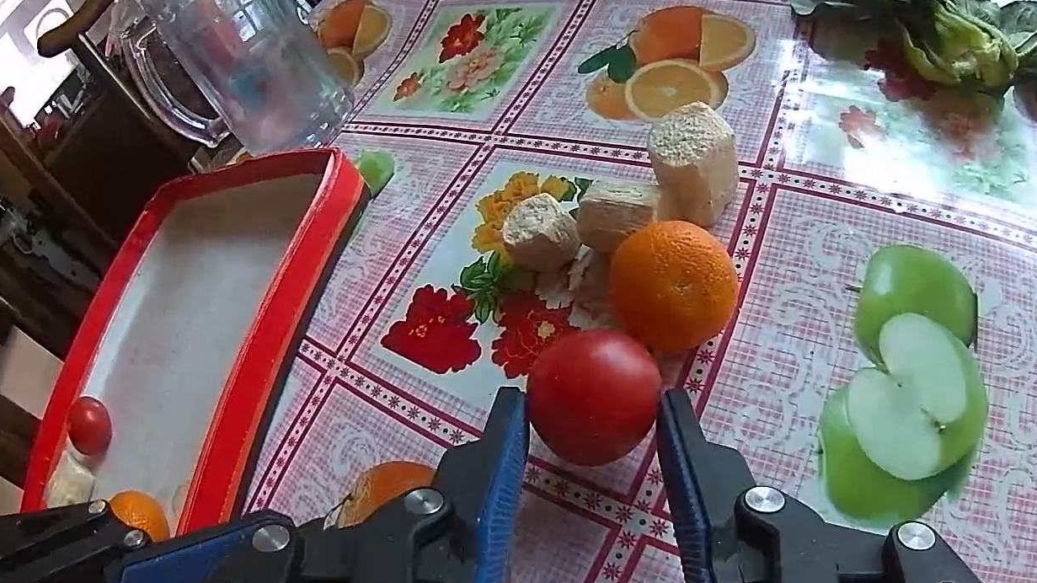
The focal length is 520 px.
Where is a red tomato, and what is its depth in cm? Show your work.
Location: (596, 382)
Opposite edges: (545, 442), (641, 346)
Size in pixels = √((641 - 545)² + (442 - 346)²) = 136 px
True size ≈ 3.2 cm
Depth = focal length × true size / size in pixels = 520 × 3.2 / 136 = 12.2 cm
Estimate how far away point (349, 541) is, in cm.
7.0
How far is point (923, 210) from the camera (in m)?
0.151
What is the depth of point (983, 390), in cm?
11.4
